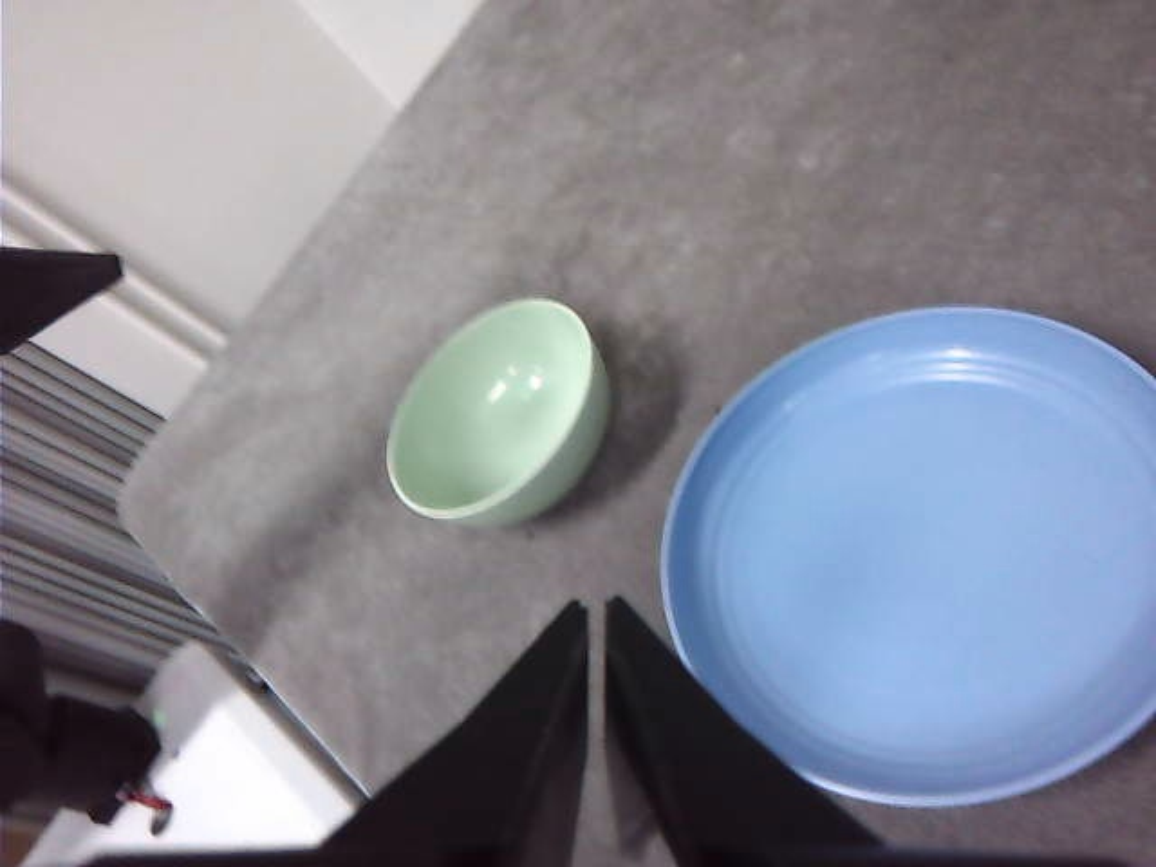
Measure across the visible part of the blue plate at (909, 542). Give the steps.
True span ~ 19.5 cm
Endpoints: (909, 313), (909, 804)
Span in pixels = 804 - 313 = 491 px
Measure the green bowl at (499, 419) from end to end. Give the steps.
True span ~ 13.0 cm
Endpoints: (414, 508), (587, 335)
Span in pixels = sqrt((587 - 414)**2 + (508 - 335)**2) = 245 px
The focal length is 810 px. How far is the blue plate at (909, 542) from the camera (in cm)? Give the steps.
Depth = focal length * true span / span in pixels = 810 * 19.5 / 491 = 32.2 cm
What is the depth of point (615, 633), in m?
0.11
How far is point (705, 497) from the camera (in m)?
0.37
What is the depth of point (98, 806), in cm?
48.6
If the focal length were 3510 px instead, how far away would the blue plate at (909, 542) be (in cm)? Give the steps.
Depth = focal length * true span / span in pixels = 3510 * 19.5 / 491 = 139.4 cm
